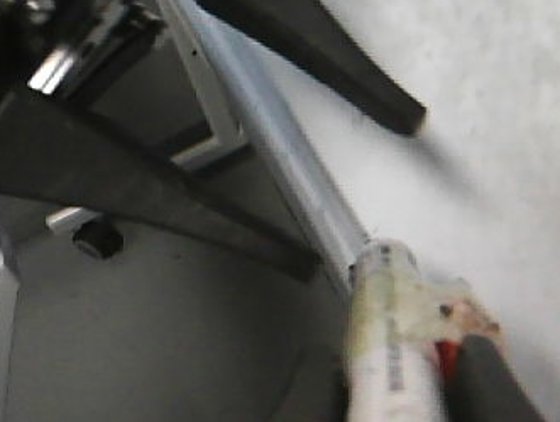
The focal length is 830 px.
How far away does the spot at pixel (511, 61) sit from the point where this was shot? 232 mm
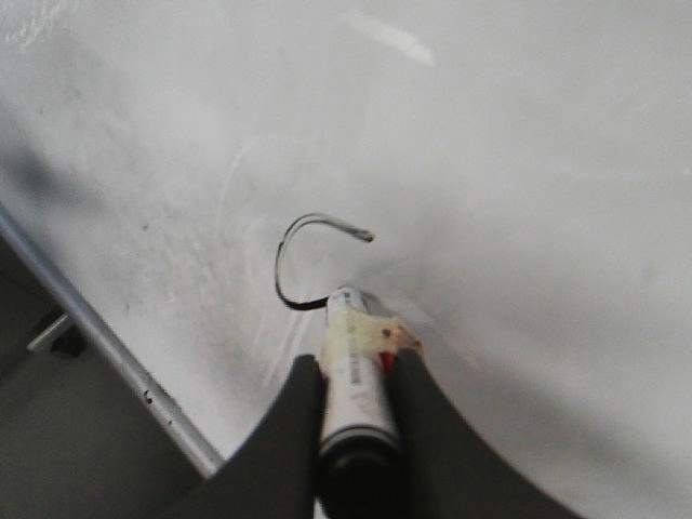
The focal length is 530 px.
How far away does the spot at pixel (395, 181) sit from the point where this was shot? 194 mm
